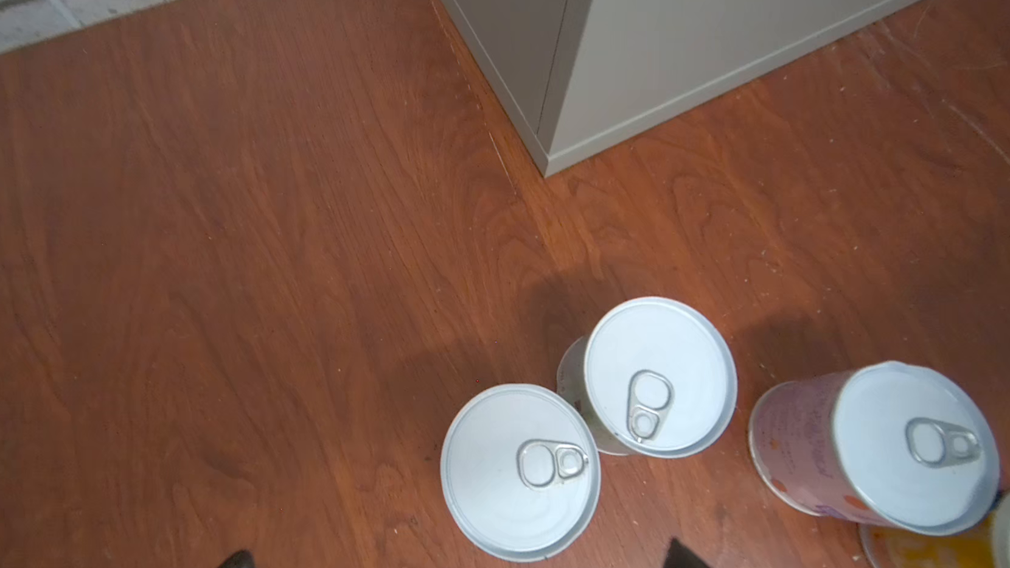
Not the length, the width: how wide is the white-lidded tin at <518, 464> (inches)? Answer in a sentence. In reality, the white-lidded tin at <518, 464> is 2.9 in wide.
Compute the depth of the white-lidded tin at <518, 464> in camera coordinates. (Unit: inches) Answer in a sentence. The camera is separated from the white-lidded tin at <518, 464> by 7.7 in.
